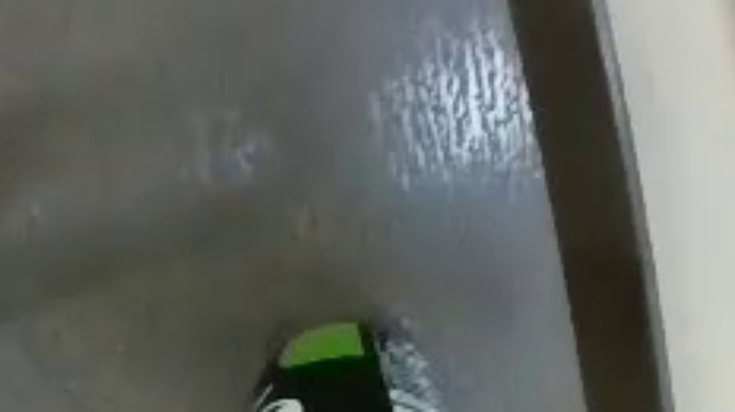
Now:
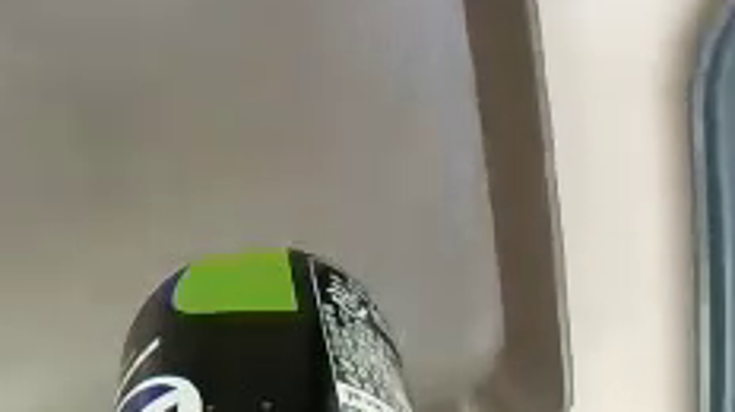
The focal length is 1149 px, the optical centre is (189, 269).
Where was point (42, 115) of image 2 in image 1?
out of view
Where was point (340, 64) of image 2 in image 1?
out of view
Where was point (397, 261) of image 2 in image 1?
out of view
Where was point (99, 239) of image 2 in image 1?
out of view
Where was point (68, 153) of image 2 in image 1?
out of view
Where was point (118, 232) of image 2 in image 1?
out of view
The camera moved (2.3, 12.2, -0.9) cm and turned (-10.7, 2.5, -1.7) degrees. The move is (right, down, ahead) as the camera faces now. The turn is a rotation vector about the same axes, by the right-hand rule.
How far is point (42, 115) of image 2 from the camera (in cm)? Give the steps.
Same point in image 1: out of view, so can't triangulate
Depth by eye ≈ 36.5 cm
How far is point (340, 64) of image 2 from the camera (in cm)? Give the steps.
Same point in image 1: out of view, so can't triangulate
Depth by eye ≈ 34.9 cm
